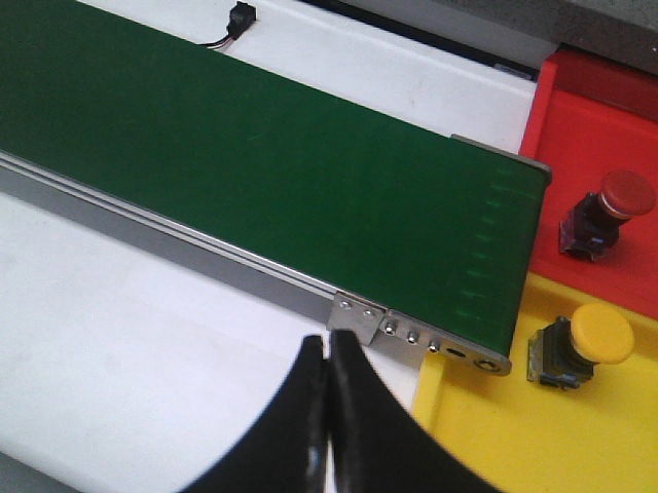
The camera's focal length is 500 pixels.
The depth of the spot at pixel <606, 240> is 39 centimetres.
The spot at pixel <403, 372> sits 36 centimetres from the camera.
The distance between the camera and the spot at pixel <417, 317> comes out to 31 centimetres.
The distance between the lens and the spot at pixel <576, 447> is 35 centimetres.
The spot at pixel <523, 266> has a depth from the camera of 34 centimetres.
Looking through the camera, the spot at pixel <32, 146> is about 35 centimetres away.
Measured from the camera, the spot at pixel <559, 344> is 33 centimetres away.
